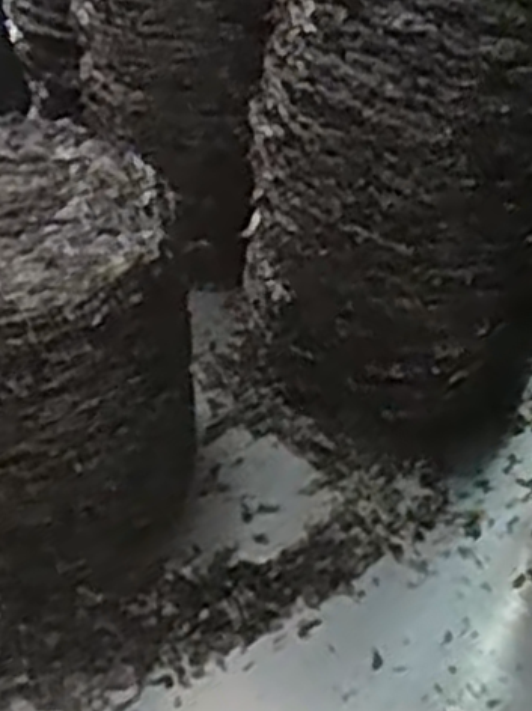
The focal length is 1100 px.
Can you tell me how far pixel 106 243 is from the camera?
0.505 metres

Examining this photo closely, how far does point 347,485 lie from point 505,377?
0.387 ft

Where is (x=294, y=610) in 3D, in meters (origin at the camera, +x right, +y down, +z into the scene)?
(0.015, 0.128, 0.570)

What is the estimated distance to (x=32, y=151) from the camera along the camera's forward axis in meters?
0.565

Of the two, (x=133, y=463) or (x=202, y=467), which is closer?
(x=133, y=463)

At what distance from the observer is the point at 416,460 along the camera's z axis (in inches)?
25.96

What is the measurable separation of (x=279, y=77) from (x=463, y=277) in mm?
145

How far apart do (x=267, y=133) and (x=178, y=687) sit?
28.7 cm

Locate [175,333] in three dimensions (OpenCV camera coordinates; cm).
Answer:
(-4.3, -1.1, 53.3)

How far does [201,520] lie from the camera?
617mm

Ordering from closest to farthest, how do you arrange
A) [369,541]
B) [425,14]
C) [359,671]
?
[425,14]
[359,671]
[369,541]

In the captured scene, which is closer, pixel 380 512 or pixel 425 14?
pixel 425 14

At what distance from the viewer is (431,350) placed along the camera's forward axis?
626 millimetres

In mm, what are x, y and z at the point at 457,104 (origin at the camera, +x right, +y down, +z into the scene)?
(91, -119, 514)

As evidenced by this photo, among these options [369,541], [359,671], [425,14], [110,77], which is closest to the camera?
[425,14]

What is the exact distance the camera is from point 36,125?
0.586 m

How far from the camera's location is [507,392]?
2.213 feet

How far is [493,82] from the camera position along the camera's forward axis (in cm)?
50.4

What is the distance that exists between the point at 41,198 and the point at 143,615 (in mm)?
210

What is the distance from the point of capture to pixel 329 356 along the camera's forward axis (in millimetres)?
658

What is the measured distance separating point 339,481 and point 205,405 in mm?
100

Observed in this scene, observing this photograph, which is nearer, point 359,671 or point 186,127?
point 359,671

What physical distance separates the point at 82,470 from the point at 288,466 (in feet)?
0.554
